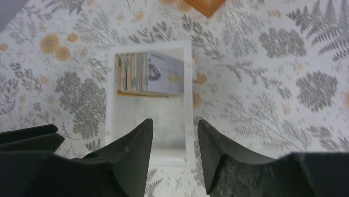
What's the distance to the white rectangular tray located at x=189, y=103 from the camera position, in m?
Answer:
about 0.23 meters
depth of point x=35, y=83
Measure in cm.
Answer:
about 37 centimeters
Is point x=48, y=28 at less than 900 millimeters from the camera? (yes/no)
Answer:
yes
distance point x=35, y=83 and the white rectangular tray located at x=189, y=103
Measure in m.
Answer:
about 0.34 meters
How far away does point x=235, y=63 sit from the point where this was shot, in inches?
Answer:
about 12 inches
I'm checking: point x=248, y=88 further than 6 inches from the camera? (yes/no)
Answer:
yes
